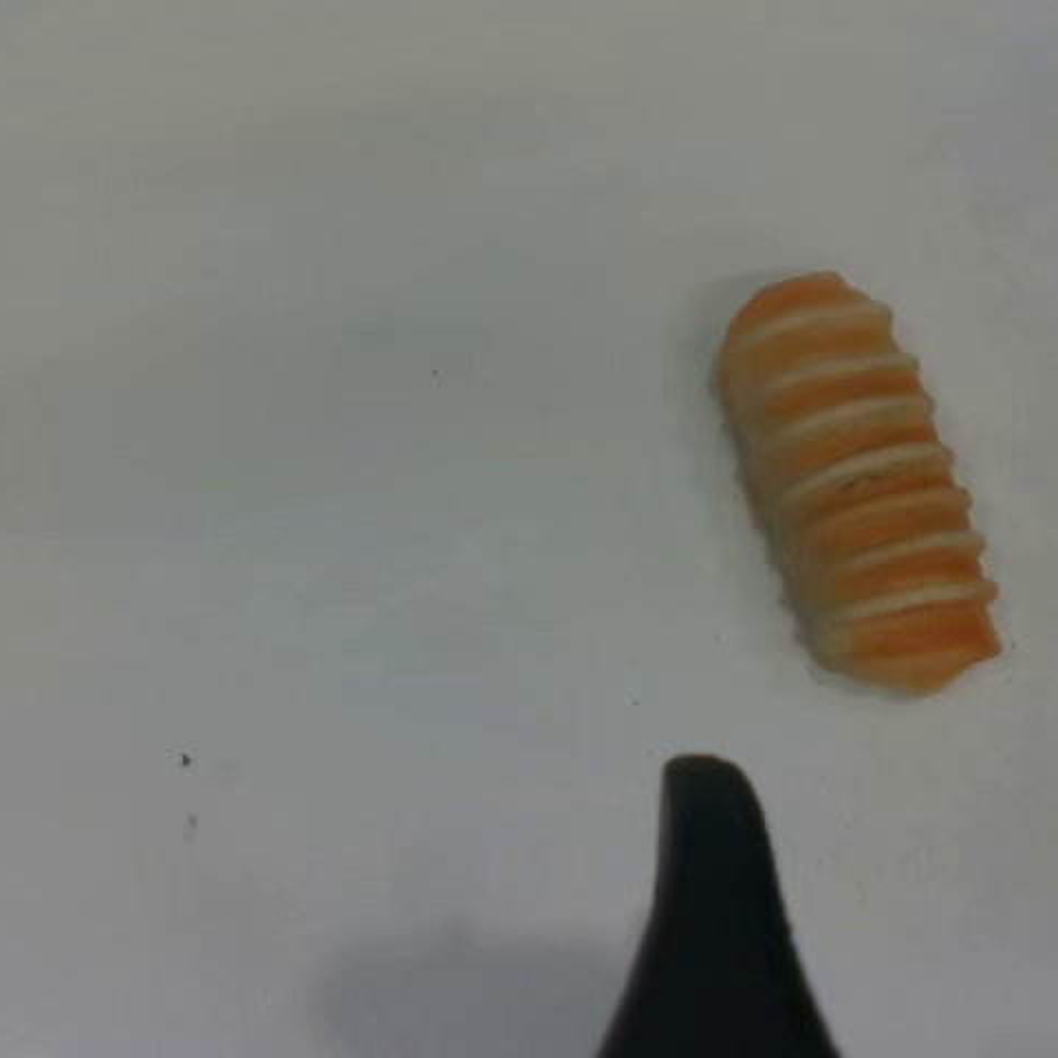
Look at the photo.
Prompt: how wide would u say the bread is
Response: Around 61 millimeters, I'd say.

Prompt: How long is the bread at its longest point?
Response: Around 136 millimeters, longest side.

Prompt: What's the depth of the bread in this frame?
Response: I'd say 413 millimeters.

